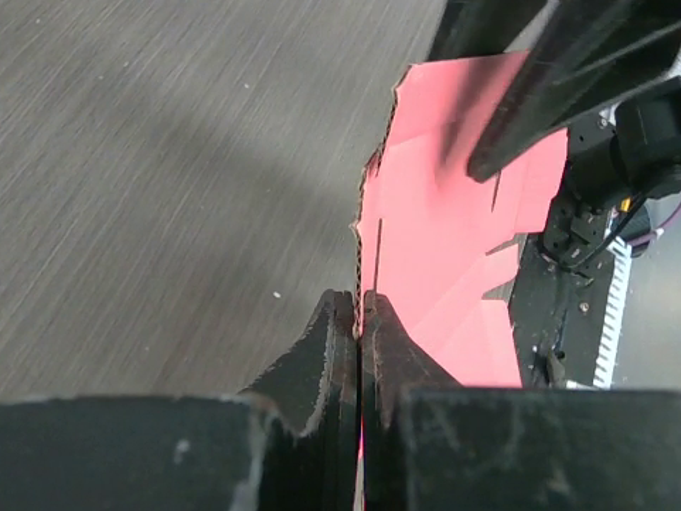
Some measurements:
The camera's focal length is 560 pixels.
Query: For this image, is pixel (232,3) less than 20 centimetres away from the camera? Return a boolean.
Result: false
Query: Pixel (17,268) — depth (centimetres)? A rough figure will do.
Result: 35 centimetres
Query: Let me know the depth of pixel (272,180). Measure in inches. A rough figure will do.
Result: 17 inches
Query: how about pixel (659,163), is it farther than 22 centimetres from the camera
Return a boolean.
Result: true
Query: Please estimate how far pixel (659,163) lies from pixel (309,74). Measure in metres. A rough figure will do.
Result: 0.31 metres
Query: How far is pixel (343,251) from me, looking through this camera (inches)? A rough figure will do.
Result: 17 inches
